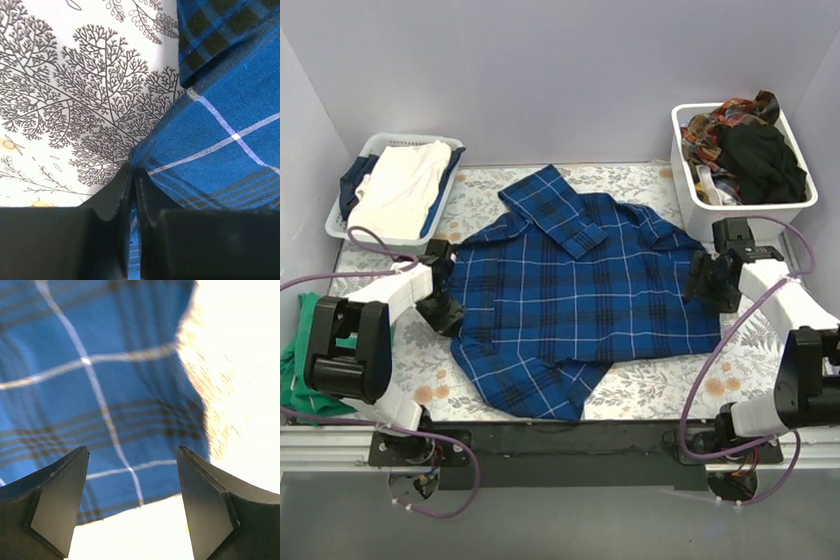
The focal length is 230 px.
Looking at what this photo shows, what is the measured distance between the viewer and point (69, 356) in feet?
0.576

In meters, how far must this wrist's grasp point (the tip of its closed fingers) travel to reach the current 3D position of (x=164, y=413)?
0.059

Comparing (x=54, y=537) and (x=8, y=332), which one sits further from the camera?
(x=8, y=332)

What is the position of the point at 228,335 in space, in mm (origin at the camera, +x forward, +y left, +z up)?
(161, -62, 59)

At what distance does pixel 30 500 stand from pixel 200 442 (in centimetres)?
16.0

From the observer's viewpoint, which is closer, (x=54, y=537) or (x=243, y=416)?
(x=54, y=537)

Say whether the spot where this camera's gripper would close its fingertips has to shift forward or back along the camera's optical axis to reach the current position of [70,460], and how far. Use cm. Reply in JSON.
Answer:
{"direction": "back", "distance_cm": 3.6}

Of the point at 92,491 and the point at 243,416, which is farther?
the point at 92,491

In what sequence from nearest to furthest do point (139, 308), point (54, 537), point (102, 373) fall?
point (54, 537)
point (139, 308)
point (102, 373)

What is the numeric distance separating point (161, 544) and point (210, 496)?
0.234 m

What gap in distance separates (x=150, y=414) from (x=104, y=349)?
2.57 inches

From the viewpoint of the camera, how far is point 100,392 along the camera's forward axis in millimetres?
188

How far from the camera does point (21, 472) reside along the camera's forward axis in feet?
0.740

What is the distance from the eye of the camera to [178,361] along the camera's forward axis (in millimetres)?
172

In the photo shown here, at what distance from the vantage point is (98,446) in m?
0.212

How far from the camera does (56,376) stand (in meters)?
0.183

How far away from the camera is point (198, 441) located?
203 millimetres

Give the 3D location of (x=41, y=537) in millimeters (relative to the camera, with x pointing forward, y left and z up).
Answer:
(77, 34, -40)

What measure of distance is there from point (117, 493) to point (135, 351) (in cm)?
14.9

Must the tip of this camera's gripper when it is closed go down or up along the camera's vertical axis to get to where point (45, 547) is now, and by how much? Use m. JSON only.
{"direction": "down", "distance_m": 0.025}

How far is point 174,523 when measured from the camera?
0.262 metres

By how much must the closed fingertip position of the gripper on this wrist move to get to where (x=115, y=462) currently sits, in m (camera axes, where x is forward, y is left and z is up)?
(0.072, 0.018, -0.020)

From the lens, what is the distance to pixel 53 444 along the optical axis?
214 mm

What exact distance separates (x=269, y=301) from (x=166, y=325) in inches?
2.62

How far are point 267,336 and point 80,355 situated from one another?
134mm

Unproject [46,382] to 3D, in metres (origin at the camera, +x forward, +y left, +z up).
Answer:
(0.186, 0.076, 0.030)

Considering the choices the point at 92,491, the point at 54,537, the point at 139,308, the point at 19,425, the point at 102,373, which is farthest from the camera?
the point at 92,491
